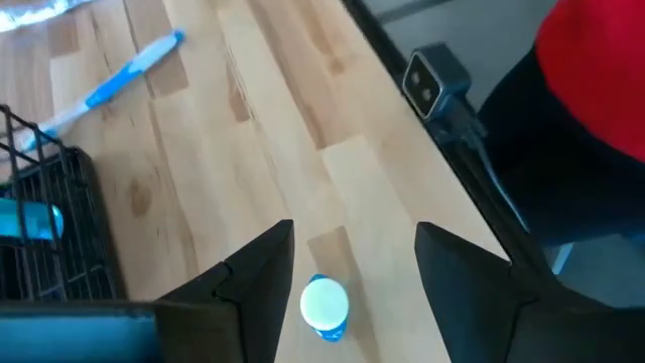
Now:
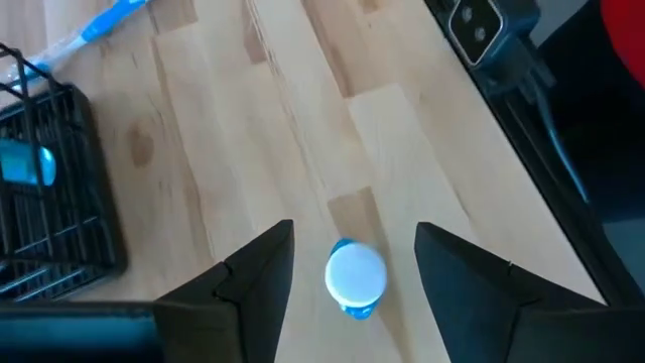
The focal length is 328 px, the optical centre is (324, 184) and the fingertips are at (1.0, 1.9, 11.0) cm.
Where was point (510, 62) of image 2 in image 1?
[452, 116]
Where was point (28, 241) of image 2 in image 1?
[44, 288]
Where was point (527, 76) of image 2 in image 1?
[467, 128]
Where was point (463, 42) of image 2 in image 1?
[415, 100]
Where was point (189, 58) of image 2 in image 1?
[182, 119]
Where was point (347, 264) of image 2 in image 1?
[321, 293]
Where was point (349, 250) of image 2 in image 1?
[321, 283]
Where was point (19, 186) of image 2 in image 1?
[30, 240]
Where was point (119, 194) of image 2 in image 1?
[120, 242]
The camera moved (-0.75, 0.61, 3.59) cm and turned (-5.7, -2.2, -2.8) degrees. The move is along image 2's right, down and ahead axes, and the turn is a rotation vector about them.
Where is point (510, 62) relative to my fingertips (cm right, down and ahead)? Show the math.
In image 1: (452, 116)
Lens distortion: small
With the camera's turn undone = (452, 116) rotated by (5.7, 2.2, 2.8) degrees = (474, 87)
Shift in x = 474 - 510 = -36 px
Pixels from centre = 474 - 324 = 150 px
Depth = (focal length * move right - pixels from centre * move ahead) / shift = (328 * (-0.75) - 150 * 3.59) / (-36) = (-246 - 538.5) / (-36) = -784.5 / (-36) = 21.8 cm
Right of the camera: about 12.5 cm
Down from the camera: about -8.2 cm
Offset = (right, down, depth) - fingertips = (12.5, -8.2, 21.8) - (1.0, 1.9, 11.0) = (11.5, -10.1, 10.8) cm
Would the fingertips close on that exact spot? no
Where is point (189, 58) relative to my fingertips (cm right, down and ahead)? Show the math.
In image 1: (182, 119)
Lens distortion: small
With the camera's turn undone = (182, 119) rotated by (5.7, 2.2, 2.8) degrees = (197, 79)
Shift in y = 79 - 58 = 21 px
Pixels from centre = 79 - 184 = -105 px
Depth = (focal length * move down - pixels from centre * move ahead) / shift = (328 * 0.61 - (-105) * 3.59) / 21 = (200.08 - (-376.95)) / 21 = 577.03 / 21 = 27.5 cm
Right of the camera = (x - centre x) * depth / focal length = (189 - 324) * 27.5 / 328 = -11.3 cm
Down from the camera = (y - centre y) * depth / focal length = (58 - 184) * 27.5 / 328 = -10.6 cm
Offset = (right, down, depth) - fingertips = (-11.3, -10.6, 27.5) - (1.0, 1.9, 11.0) = (-12.3, -12.5, 16.5) cm
Would the fingertips close on that exact spot? no
